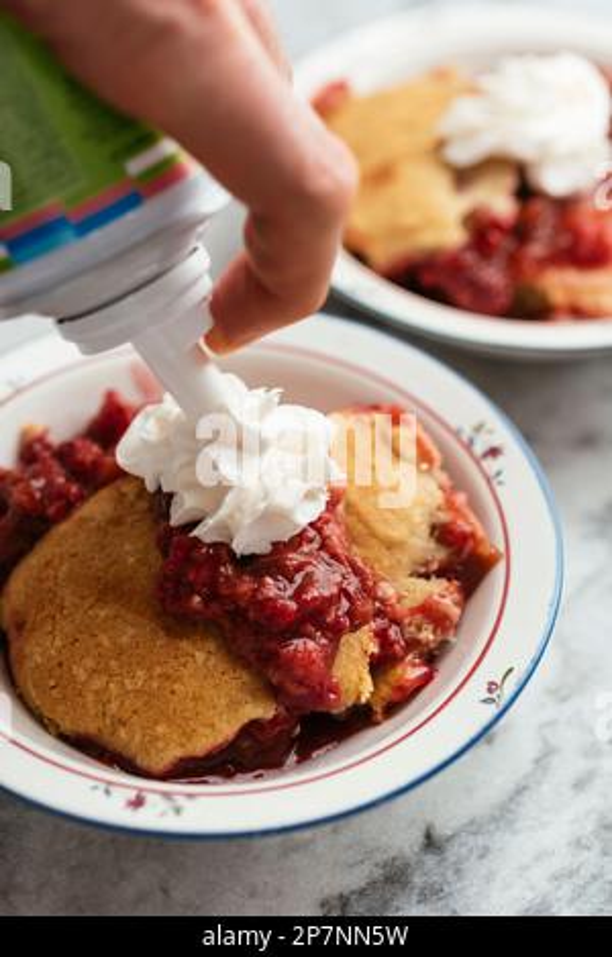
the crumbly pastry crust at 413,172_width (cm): 6.0
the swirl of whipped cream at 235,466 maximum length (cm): 6.0
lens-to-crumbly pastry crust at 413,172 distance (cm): 67.2
